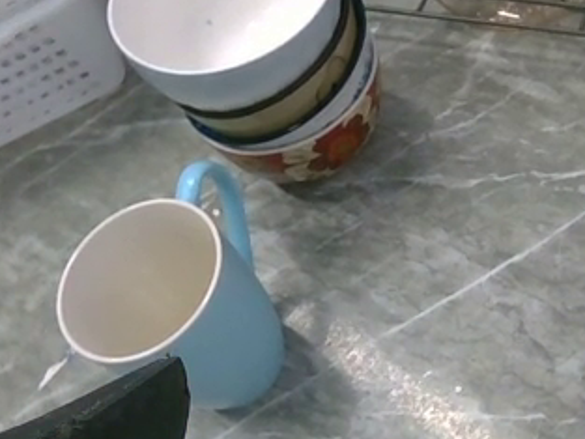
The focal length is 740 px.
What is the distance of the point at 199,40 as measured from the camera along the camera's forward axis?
0.409 m

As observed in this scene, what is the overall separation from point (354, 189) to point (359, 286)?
69mm

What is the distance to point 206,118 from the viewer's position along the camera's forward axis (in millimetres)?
399

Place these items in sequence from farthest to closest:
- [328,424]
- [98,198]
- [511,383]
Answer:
[98,198] > [328,424] > [511,383]

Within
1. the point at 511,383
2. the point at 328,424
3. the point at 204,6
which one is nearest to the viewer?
the point at 511,383

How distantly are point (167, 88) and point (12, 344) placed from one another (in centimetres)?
21.5

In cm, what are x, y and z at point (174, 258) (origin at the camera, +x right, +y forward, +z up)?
(-5.8, 38.6, -2.0)

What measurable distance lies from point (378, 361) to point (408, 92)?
18.8 cm

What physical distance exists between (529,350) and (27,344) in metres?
0.312

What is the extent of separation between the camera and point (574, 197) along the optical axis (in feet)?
1.309

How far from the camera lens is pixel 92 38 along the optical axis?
0.532m

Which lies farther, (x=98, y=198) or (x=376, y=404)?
(x=98, y=198)

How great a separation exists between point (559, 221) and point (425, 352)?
106 mm

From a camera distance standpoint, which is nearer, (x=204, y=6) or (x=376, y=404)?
(x=376, y=404)

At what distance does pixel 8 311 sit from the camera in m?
0.510

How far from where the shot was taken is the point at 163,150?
53.8cm

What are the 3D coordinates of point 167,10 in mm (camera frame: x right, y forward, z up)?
(-63, 412, 109)

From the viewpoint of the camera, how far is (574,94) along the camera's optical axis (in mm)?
437

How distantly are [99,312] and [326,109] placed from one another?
152 millimetres

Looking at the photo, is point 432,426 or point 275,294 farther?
point 275,294

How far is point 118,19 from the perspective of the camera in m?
0.395

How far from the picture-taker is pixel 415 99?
47.9 cm

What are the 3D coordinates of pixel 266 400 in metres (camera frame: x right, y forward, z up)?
(-0.014, 0.404, -0.099)
